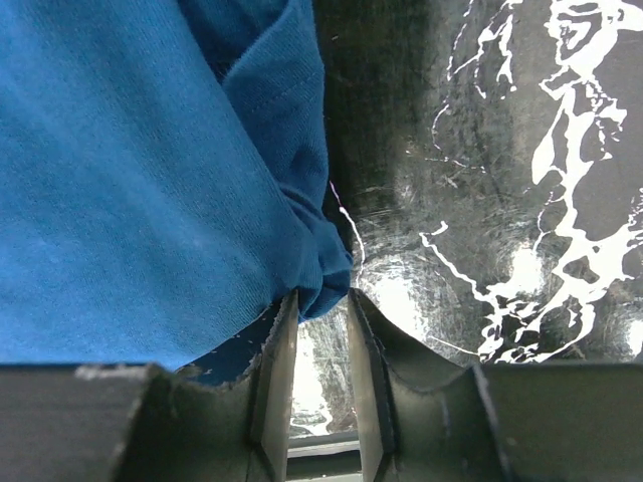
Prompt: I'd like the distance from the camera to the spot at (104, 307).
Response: 0.156 meters.

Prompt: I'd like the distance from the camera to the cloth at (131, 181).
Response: 0.129 meters.

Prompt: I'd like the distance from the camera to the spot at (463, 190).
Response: 0.136 meters.

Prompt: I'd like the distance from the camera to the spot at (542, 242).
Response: 0.147 meters.

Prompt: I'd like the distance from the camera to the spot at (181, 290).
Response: 0.150 meters.

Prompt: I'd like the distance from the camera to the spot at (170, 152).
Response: 0.122 meters.

